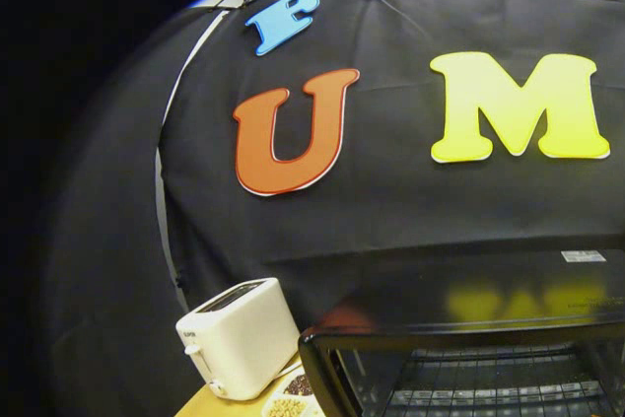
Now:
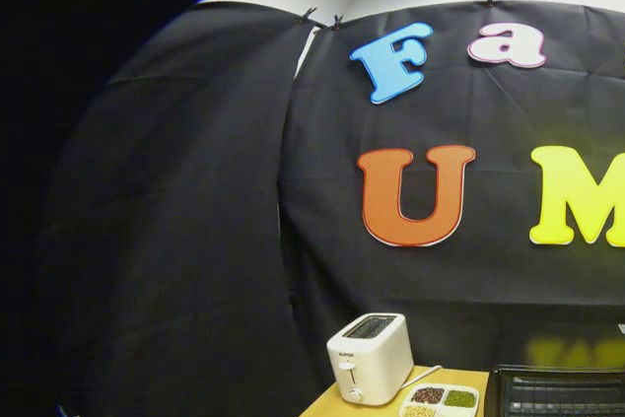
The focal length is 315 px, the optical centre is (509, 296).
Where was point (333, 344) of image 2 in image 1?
[181, 323]
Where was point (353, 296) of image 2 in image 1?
[232, 266]
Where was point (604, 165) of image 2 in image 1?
[528, 66]
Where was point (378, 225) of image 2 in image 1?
[250, 175]
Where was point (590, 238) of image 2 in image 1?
[515, 148]
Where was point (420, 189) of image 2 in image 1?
[295, 125]
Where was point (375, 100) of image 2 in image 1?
[259, 52]
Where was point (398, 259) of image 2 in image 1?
[276, 212]
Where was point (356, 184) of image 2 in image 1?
[231, 137]
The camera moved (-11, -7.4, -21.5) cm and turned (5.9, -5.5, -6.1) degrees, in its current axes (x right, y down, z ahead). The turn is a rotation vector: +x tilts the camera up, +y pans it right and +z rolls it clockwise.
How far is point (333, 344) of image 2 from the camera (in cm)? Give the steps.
Match in image 1: (181, 323)
Lens distortion: too large to triangulate
Depth by eye ≈ 50.2 cm
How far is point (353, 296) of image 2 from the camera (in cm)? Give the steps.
Match in image 1: (232, 266)
Lens distortion: too large to triangulate
Depth by eye ≈ 73.8 cm
